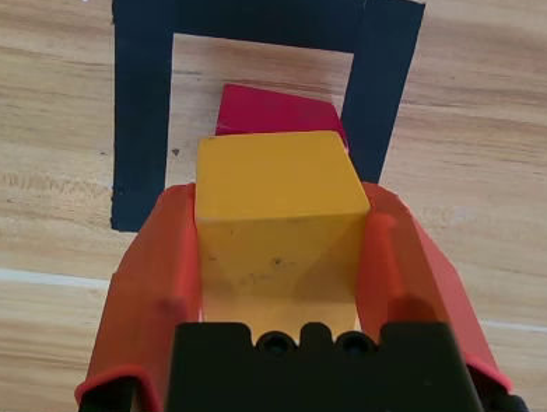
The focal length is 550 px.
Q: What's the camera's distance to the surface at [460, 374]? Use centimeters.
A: 7.7
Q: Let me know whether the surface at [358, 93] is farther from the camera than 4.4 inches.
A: yes
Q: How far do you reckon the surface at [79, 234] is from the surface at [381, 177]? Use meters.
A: 0.123
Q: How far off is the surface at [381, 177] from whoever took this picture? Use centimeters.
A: 21.1
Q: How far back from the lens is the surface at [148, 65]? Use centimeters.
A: 18.7
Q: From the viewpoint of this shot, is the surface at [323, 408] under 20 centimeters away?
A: yes
